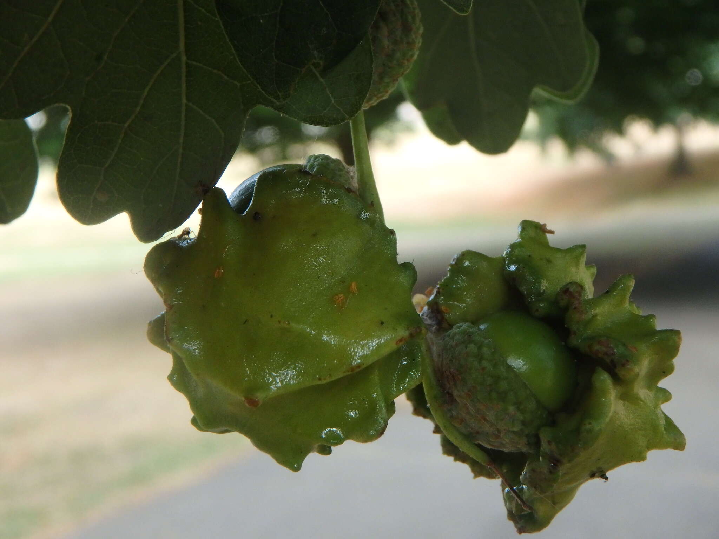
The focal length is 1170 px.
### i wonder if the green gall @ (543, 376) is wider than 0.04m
no

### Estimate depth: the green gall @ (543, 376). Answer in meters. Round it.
0.10

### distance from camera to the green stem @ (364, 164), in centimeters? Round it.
10

